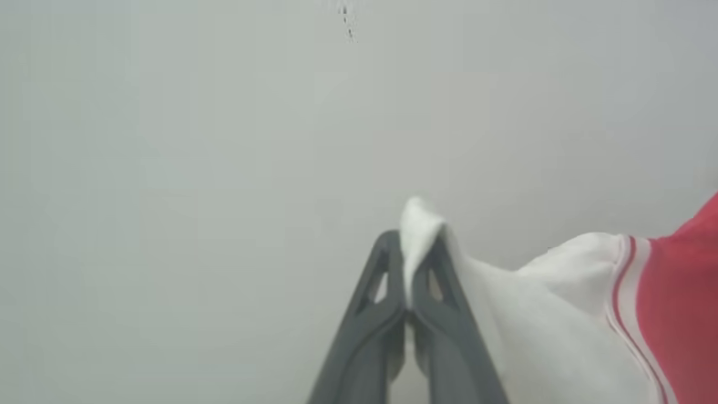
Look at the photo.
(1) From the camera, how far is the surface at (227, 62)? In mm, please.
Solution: About 582 mm
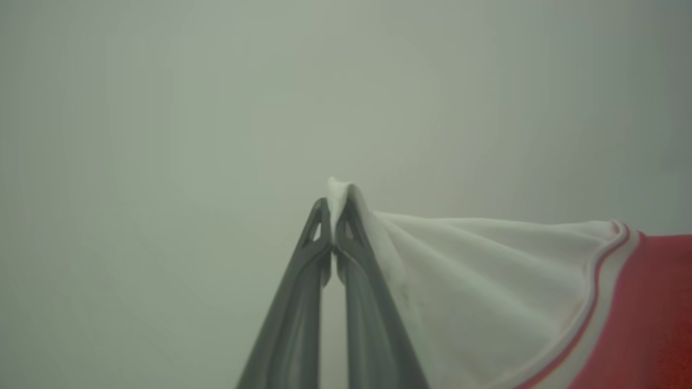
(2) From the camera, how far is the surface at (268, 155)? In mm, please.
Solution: About 370 mm
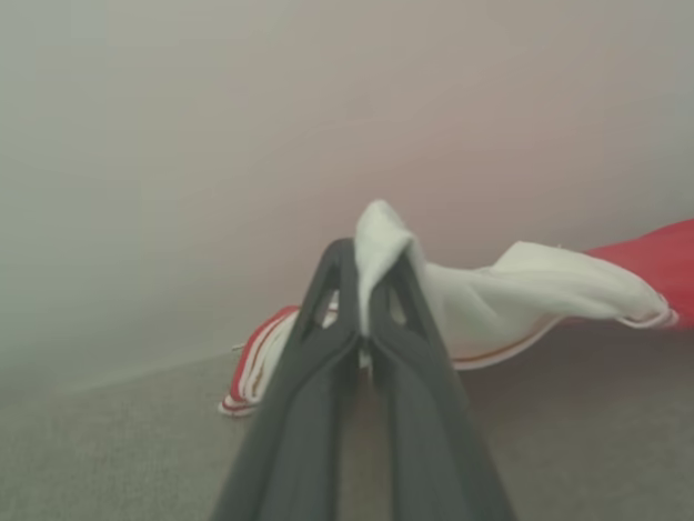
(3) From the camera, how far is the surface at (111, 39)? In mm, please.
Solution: About 347 mm
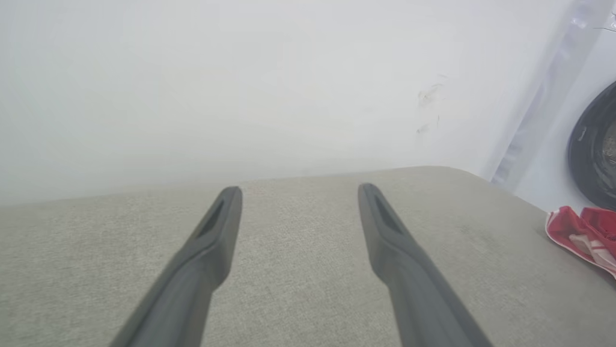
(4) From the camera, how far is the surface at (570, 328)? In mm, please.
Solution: About 271 mm
